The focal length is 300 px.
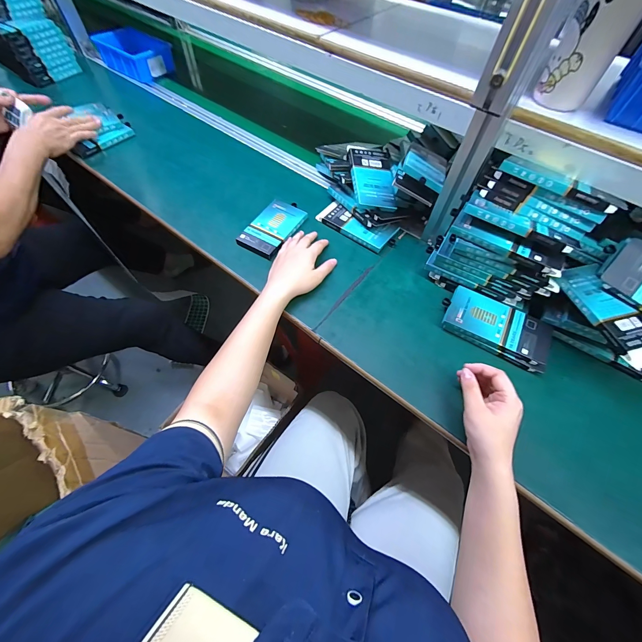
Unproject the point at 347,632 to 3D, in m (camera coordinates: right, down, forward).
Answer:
(0.018, 0.213, 0.206)

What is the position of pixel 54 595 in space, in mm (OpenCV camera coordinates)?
(-140, 144, 157)

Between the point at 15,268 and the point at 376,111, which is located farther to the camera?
the point at 376,111

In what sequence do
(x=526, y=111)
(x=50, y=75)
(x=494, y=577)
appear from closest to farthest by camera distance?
(x=494, y=577) → (x=526, y=111) → (x=50, y=75)

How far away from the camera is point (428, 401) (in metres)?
0.453

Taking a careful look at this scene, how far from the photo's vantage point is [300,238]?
21.77 inches

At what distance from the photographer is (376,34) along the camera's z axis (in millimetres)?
649

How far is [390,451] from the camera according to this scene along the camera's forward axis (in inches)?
38.97

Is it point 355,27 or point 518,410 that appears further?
point 355,27

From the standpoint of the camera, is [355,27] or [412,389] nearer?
[412,389]

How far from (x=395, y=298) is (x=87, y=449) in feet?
1.964

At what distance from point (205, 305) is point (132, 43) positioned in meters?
0.857

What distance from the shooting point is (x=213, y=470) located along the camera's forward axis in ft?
1.024

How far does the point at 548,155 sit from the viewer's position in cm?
41.5

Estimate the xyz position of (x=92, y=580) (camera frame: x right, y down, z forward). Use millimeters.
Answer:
(-127, 144, 166)

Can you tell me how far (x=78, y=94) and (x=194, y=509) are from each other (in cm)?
124.1

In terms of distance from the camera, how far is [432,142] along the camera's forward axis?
641 mm

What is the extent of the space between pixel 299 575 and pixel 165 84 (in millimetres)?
1202

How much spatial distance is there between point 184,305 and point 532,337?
1.210 meters

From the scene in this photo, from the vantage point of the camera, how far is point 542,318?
470mm

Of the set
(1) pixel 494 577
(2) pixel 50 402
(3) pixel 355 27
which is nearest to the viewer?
(1) pixel 494 577

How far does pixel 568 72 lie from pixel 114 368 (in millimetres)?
1345

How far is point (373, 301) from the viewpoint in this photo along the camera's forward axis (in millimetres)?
515
